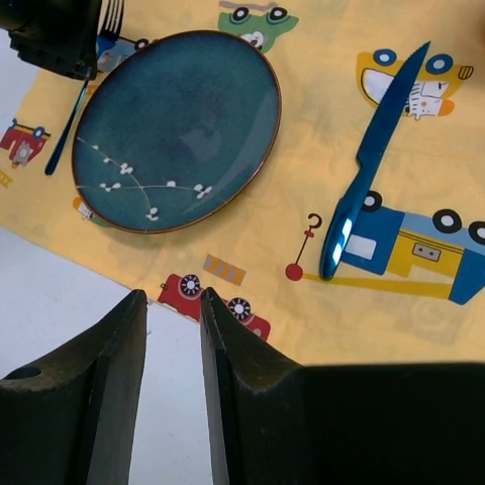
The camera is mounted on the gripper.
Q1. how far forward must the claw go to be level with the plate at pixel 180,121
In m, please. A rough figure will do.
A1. Roughly 0.26 m.

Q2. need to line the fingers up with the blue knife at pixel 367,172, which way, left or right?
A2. Right.

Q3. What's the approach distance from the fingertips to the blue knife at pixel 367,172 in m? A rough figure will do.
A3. Roughly 0.16 m.

